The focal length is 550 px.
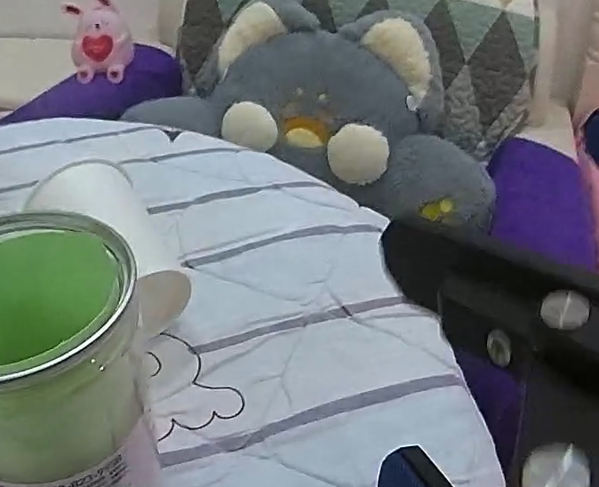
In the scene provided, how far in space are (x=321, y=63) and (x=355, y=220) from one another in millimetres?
521

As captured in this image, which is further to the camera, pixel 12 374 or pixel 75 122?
pixel 75 122

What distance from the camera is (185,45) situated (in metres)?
0.993

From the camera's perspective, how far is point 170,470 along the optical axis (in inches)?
8.54

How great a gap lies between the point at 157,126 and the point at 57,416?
0.386 meters

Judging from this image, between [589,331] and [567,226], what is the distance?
666 millimetres

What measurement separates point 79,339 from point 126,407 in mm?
34

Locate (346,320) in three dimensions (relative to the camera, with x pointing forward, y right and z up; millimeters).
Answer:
(297, 26, -41)

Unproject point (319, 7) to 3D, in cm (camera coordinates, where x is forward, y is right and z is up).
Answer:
(90.3, 5.5, 41.0)

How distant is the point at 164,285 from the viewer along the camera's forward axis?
256mm

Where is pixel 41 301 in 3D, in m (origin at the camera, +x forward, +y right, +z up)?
(0.151, -0.077, -0.017)

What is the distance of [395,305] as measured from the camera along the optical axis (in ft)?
1.018

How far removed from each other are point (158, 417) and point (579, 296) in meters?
0.211

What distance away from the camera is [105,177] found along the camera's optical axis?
278mm

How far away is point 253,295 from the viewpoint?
1.003 ft

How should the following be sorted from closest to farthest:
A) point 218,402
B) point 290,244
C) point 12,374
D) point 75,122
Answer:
point 12,374, point 218,402, point 290,244, point 75,122

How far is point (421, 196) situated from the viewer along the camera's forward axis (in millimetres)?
767

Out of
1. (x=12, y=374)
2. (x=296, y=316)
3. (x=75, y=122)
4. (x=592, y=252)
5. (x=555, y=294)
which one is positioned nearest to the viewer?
(x=555, y=294)

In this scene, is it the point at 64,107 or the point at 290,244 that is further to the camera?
the point at 64,107

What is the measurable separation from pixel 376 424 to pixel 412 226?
170mm

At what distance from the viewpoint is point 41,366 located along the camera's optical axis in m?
0.104

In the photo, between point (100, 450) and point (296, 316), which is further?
point (296, 316)

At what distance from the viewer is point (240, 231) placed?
13.75 inches
